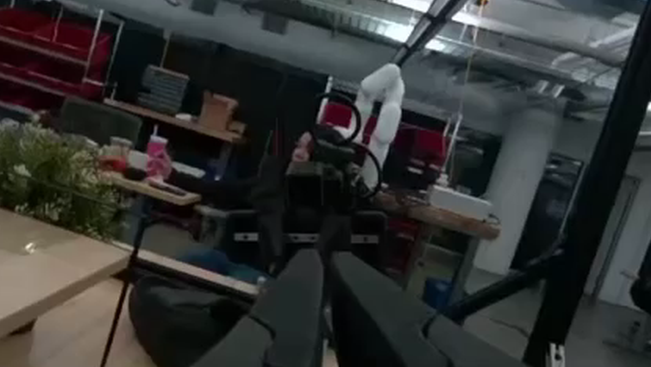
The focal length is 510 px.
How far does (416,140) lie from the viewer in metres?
3.214

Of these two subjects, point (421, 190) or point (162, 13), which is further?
point (162, 13)

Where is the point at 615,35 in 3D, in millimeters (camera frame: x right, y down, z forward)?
(1890, -970, 3502)

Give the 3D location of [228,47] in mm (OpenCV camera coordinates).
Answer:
(-755, -1043, 3872)

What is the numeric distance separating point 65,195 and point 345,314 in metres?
0.459

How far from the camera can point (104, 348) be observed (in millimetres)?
521

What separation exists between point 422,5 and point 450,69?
75.1cm

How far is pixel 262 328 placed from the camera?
6.9 centimetres

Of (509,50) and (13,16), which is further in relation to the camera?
(509,50)

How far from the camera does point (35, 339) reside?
0.493m

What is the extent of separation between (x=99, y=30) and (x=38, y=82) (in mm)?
546

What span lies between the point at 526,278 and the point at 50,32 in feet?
11.406

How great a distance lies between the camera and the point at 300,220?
0.578 metres

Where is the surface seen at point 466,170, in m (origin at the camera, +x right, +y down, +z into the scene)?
(1.127, -0.105, 4.225)

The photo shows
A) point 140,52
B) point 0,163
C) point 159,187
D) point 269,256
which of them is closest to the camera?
point 0,163

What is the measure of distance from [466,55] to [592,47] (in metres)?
0.890

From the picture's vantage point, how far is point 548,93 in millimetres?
4207

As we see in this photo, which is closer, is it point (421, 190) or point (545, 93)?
point (421, 190)

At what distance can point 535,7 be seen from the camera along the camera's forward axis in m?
3.487

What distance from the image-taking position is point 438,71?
4182mm

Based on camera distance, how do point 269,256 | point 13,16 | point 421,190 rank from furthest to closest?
point 13,16, point 421,190, point 269,256

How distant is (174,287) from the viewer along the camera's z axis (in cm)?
62.2

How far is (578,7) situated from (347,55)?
1.640 m
